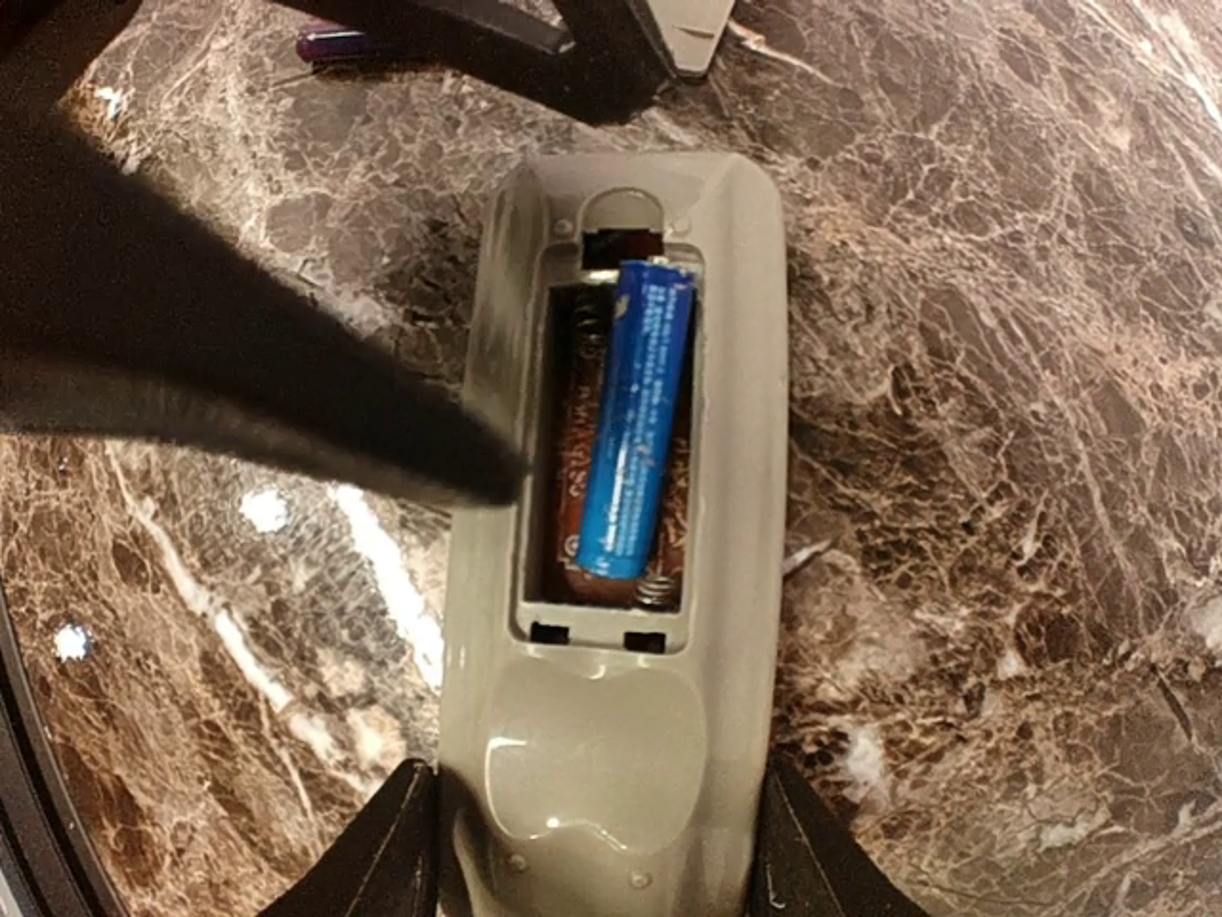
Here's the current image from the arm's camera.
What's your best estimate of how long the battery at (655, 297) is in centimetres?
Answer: 4.3 centimeters
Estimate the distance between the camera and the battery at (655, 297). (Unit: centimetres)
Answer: 8.8 centimeters
